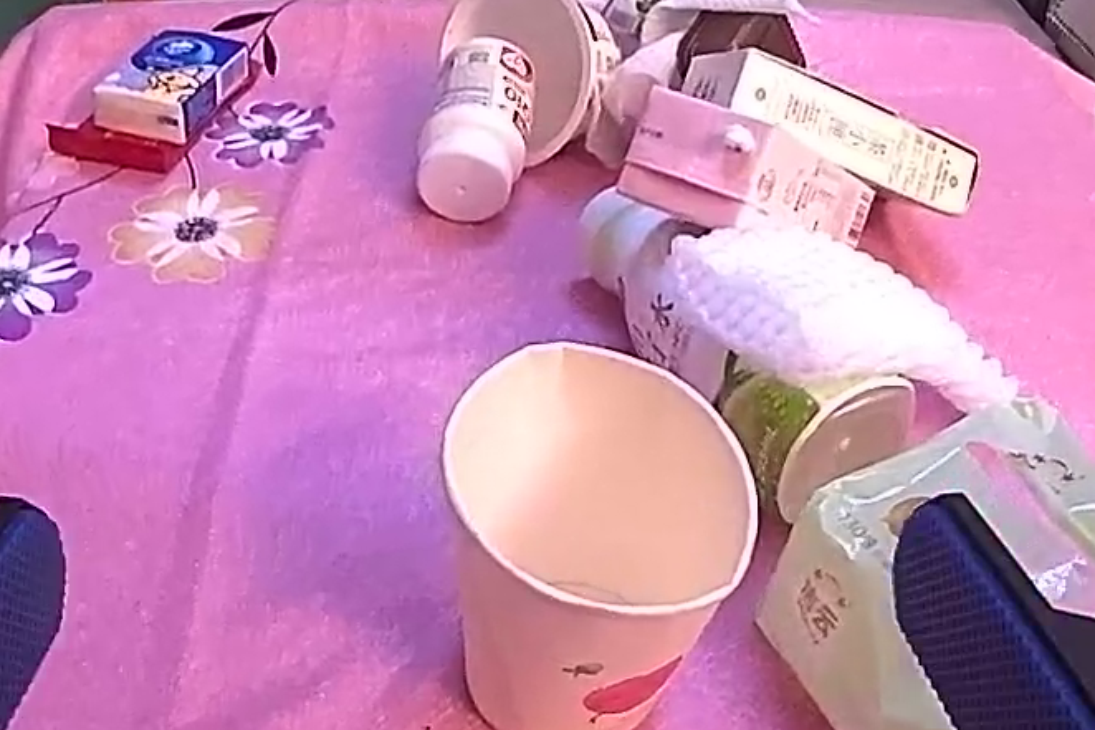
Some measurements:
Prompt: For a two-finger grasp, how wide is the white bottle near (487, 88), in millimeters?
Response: Roughly 42 millimeters.

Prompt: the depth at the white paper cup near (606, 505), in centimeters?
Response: Roughly 25.3 centimeters.

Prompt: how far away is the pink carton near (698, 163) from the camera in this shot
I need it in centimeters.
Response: Roughly 31.8 centimeters.

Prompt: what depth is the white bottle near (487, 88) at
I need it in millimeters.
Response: Roughly 436 millimeters.

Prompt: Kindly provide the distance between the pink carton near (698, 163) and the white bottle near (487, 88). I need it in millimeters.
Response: Roughly 140 millimeters.

